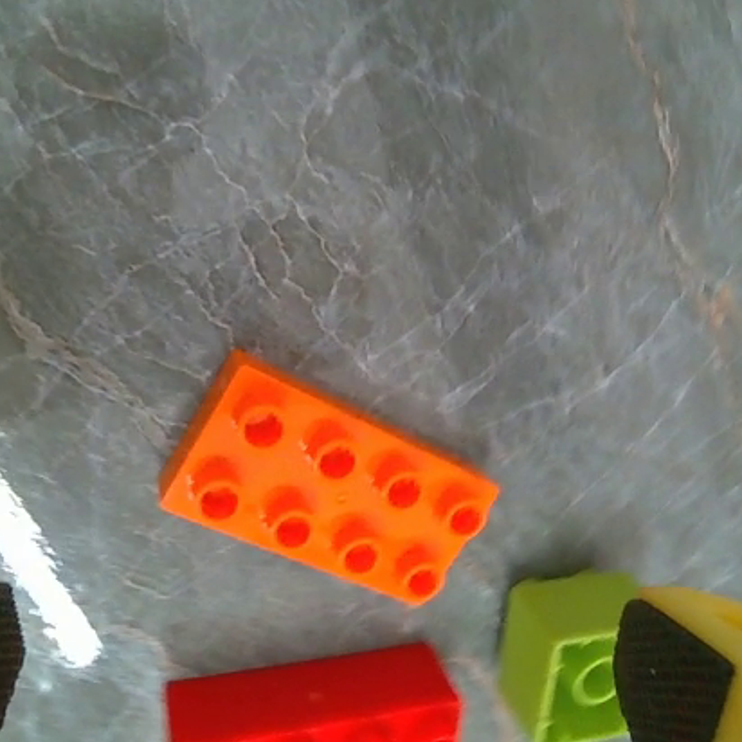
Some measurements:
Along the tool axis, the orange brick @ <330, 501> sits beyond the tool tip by 4.3 cm.
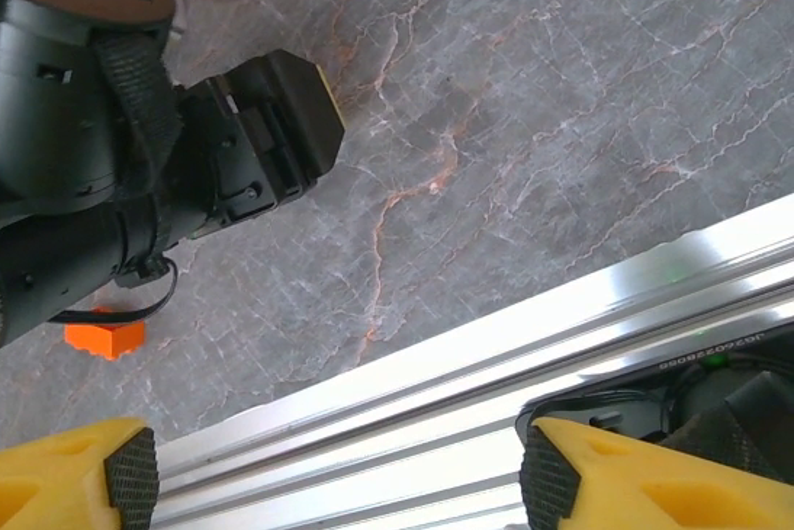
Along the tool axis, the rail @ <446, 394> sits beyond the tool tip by 18.0 cm.
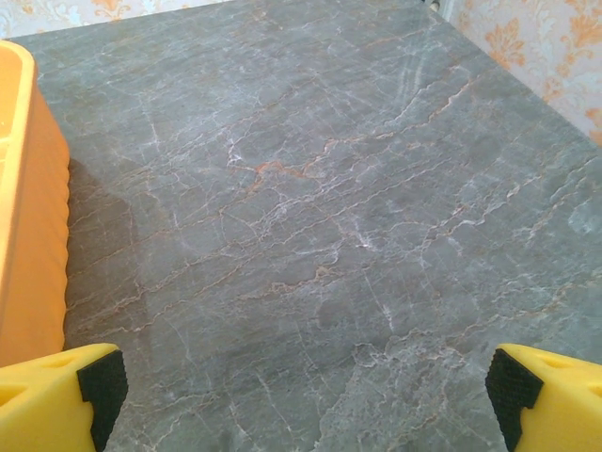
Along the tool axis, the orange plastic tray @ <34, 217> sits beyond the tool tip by 7.1 cm.
